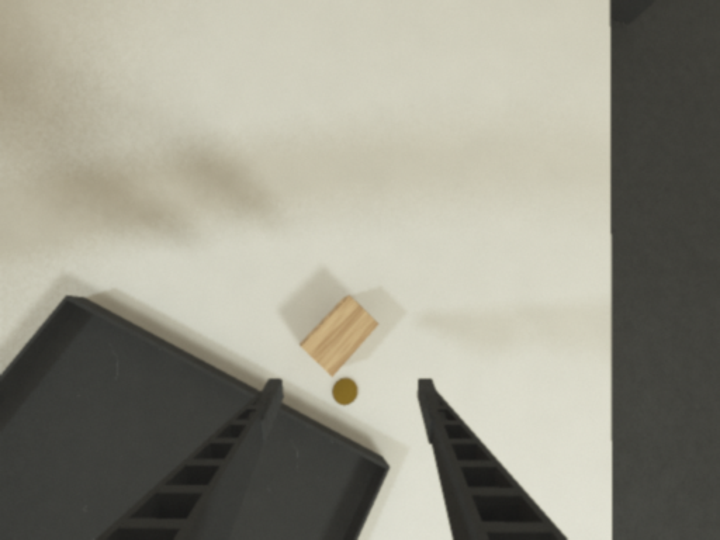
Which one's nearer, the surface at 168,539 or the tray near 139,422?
the surface at 168,539
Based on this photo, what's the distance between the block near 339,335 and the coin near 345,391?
approx. 57 mm
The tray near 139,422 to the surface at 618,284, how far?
approx. 1594 mm
